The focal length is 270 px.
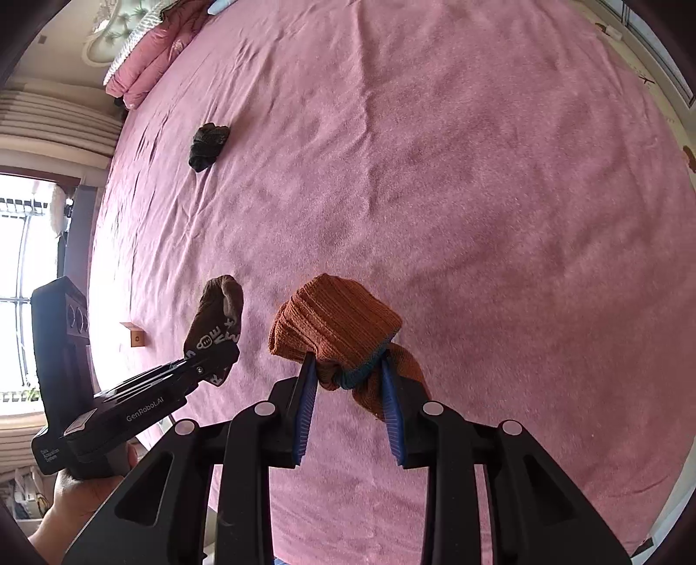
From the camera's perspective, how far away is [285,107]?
27.4cm

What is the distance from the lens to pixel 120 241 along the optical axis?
23.44 inches

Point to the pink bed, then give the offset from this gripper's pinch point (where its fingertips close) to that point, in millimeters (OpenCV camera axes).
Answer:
(478, 195), offset (99, -109, 45)

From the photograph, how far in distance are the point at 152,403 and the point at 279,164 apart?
0.264 meters

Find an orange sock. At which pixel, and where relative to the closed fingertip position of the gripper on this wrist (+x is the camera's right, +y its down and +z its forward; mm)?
(335, 326), offset (-6, -22, -19)

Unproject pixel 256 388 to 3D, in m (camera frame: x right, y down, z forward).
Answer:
(-0.100, 0.107, 0.272)

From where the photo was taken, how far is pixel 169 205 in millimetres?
407

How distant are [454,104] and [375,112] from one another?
0.077 meters

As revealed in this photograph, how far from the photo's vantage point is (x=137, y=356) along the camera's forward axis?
1.558 ft

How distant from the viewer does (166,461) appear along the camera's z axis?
48 mm

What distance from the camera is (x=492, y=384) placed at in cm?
16.4

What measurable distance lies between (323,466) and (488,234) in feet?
0.852

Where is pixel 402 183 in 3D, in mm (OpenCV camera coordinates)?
(46, -90, 203)

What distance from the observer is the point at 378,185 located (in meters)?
0.212

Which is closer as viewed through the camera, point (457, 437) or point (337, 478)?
point (457, 437)

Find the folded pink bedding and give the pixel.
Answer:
[144, 65]

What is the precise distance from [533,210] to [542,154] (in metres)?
0.053

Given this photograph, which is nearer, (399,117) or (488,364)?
(488,364)

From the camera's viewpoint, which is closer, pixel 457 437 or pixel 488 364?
pixel 457 437

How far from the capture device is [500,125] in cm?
16.3
